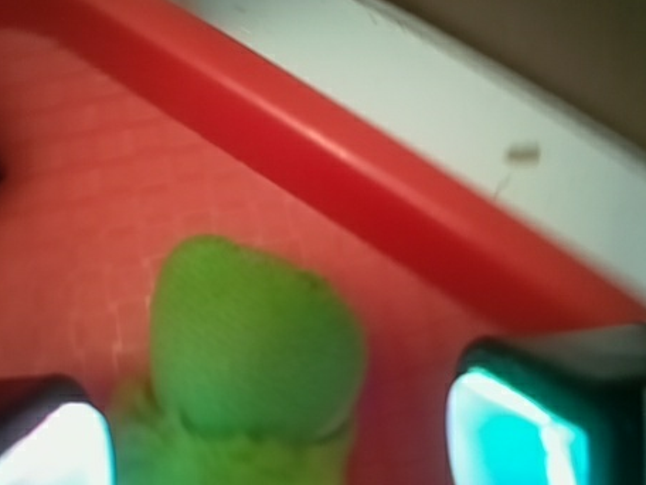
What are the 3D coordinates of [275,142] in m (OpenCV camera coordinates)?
(-0.009, -0.020, 0.094)

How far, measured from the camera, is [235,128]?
9.6 cm

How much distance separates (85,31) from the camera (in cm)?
9.6

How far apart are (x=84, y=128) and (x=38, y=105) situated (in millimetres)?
13

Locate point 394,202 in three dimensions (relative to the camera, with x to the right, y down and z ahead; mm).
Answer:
(14, -8, 91)

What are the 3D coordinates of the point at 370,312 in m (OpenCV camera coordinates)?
(0.010, 0.015, 0.102)

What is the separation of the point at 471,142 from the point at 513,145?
0.01m

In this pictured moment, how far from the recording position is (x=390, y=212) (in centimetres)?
9.3

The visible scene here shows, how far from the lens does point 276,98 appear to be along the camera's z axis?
0.09 m

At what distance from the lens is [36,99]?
0.10 m

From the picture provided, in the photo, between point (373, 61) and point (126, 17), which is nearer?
point (126, 17)

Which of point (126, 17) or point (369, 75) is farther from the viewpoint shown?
point (369, 75)

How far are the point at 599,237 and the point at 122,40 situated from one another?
0.12 m

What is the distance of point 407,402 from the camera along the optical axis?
0.325ft

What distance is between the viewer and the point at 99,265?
0.10 meters

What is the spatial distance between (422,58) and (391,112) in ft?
0.06

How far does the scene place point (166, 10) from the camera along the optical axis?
88mm

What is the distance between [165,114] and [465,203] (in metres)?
0.07

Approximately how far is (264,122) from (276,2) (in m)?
0.05

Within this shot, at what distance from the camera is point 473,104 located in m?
0.12
